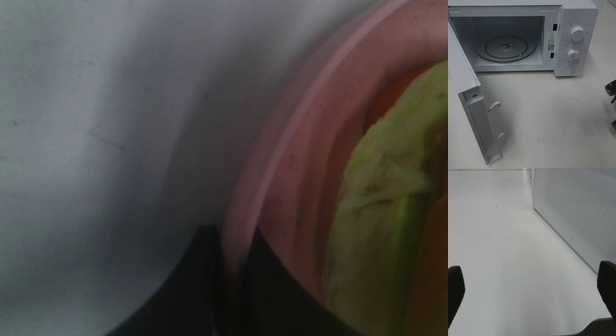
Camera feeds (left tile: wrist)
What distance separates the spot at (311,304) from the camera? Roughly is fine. 0.08 meters
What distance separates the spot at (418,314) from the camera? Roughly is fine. 0.12 meters
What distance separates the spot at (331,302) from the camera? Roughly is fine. 0.13 meters
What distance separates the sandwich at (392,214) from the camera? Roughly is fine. 0.12 meters
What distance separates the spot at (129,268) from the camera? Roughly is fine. 0.12 meters
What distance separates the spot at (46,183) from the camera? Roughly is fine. 0.11 meters
